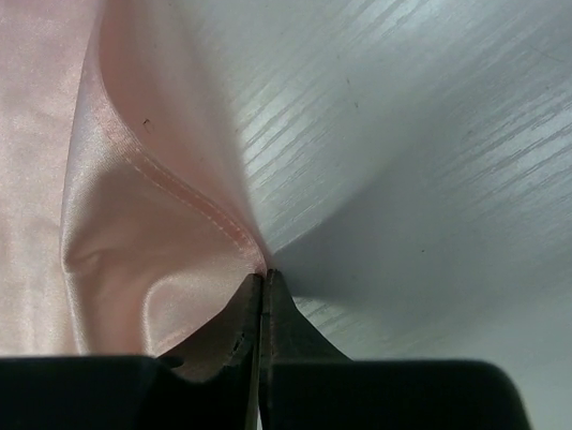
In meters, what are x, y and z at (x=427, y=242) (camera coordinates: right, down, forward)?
(0.044, 0.009, 0.132)

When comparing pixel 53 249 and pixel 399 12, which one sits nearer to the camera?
pixel 399 12

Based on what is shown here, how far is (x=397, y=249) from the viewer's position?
13.5 centimetres

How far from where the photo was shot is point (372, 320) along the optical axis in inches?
5.69

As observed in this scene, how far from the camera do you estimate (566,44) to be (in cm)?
10.8

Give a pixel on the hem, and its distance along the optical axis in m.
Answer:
(186, 192), 0.142 m

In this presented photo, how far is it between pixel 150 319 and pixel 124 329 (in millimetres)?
14

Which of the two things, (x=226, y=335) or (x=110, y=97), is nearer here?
(x=226, y=335)

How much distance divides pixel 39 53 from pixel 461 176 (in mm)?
144

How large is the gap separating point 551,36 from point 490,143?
1.14 inches

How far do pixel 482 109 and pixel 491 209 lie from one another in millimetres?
29

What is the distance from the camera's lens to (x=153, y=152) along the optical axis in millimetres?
141

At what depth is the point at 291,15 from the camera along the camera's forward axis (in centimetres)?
12.1

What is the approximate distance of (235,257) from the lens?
0.147m

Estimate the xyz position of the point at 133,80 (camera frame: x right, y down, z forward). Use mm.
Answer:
(-50, -44, 138)

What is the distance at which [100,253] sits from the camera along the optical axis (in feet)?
0.526

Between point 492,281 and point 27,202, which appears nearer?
point 492,281

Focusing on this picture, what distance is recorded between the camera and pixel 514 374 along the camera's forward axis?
138 mm
